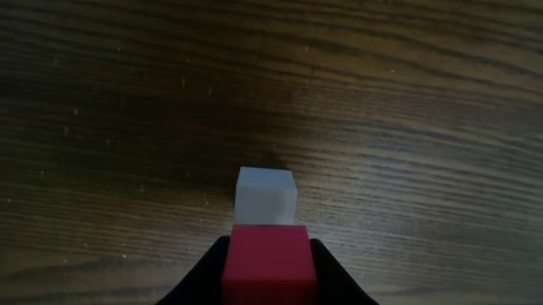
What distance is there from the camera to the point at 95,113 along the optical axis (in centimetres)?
13.2

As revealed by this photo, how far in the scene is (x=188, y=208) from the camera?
5.67 inches

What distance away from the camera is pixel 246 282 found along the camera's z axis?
7.2 centimetres

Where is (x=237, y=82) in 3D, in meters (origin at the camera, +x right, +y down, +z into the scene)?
(-0.013, -0.033, 0.130)

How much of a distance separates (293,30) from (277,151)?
5.7cm

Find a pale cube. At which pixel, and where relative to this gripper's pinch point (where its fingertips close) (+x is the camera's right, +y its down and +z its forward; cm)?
(265,196), offset (0.0, -1.7, 2.2)

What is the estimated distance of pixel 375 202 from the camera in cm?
14.6

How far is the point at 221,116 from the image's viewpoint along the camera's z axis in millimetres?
133

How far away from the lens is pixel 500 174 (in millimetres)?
143

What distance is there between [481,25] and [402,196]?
0.09m

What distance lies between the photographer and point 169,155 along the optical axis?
13.7 cm

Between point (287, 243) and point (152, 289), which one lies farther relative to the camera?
point (152, 289)

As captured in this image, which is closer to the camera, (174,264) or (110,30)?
(110,30)

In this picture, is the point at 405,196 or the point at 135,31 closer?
the point at 135,31

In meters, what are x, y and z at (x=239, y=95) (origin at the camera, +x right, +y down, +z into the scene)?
(-0.012, -0.028, 0.131)

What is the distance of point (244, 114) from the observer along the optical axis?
0.438ft

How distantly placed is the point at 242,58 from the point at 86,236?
125 mm

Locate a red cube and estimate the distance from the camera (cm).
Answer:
(269, 257), 8.0 cm
